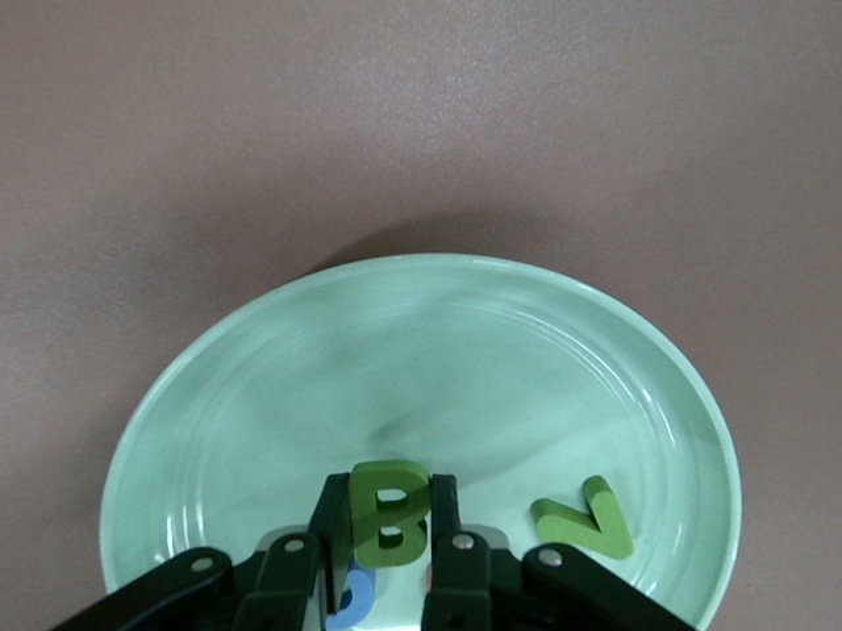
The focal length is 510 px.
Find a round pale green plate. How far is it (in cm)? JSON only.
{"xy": [497, 373], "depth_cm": 16.6}
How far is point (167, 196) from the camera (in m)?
0.148
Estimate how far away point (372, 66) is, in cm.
14.1
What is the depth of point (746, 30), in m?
0.144
